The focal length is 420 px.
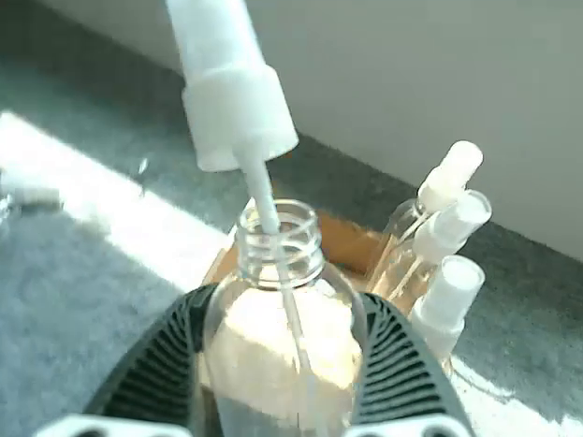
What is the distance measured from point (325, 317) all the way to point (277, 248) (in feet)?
0.069

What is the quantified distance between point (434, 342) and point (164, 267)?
207 mm

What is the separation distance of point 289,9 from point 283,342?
1.357 ft

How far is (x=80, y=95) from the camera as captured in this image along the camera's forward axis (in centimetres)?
44.2

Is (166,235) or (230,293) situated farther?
(166,235)

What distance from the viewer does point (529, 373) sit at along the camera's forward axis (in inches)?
11.99

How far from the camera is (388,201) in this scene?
0.422 metres

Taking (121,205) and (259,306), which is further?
(121,205)

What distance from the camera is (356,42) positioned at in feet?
1.365

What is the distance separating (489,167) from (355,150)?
5.63 inches

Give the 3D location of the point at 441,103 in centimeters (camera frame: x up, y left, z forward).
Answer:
(11.1, -14.4, 40.4)

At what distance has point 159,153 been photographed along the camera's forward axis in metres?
0.403

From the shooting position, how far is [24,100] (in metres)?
0.419

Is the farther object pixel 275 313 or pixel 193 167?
pixel 193 167

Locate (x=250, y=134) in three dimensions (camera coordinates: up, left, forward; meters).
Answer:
(0.017, 0.008, 0.085)

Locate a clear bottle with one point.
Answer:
[278,377]

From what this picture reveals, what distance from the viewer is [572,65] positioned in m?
0.333

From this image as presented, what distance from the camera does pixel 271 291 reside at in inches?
3.94
